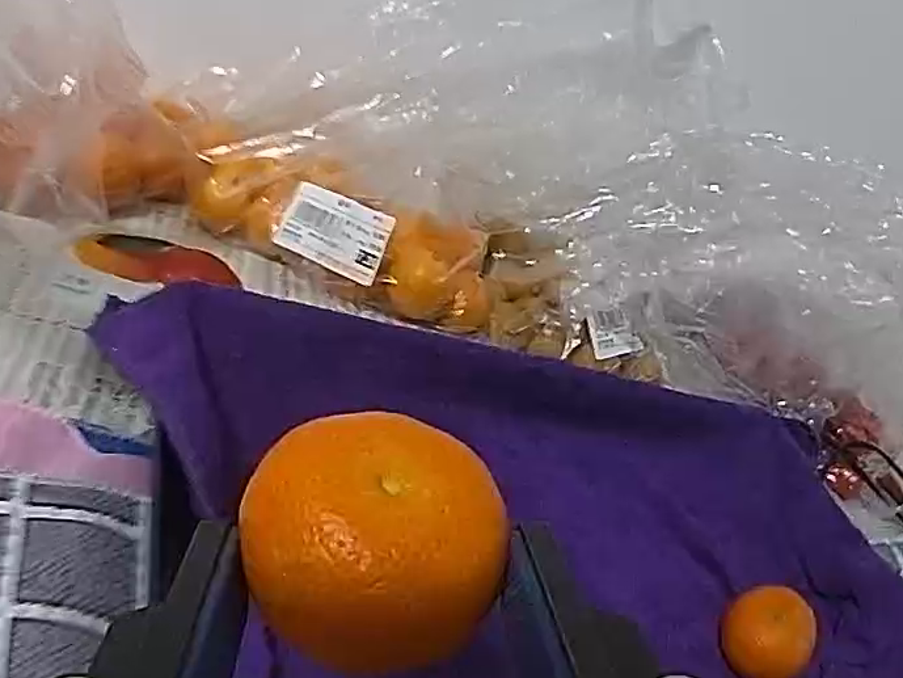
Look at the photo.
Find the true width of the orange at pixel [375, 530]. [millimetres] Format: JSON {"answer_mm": 38}
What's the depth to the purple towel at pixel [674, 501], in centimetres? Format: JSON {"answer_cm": 35.9}
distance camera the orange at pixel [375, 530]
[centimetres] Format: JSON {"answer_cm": 10.6}
